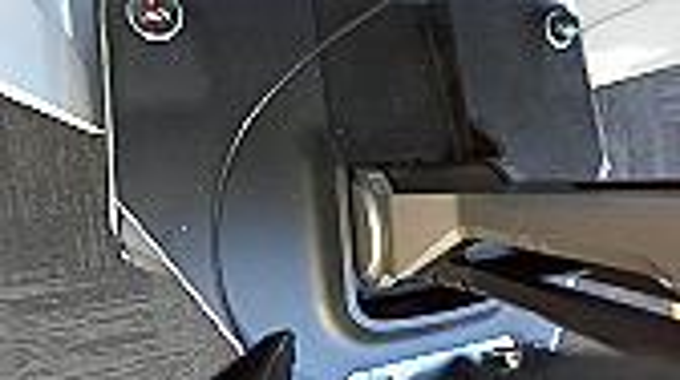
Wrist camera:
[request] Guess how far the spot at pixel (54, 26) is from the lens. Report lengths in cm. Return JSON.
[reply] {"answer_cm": 38.4}
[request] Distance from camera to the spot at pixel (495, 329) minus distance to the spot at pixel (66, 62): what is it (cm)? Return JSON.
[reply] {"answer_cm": 6.3}
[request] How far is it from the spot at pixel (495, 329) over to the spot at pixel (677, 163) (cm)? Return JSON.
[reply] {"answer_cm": 97.8}
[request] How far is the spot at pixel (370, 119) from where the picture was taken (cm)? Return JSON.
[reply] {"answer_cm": 46.9}
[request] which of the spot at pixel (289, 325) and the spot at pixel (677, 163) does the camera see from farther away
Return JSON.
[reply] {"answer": "spot at pixel (677, 163)"}
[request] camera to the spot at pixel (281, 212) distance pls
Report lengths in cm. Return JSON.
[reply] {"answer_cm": 39.5}
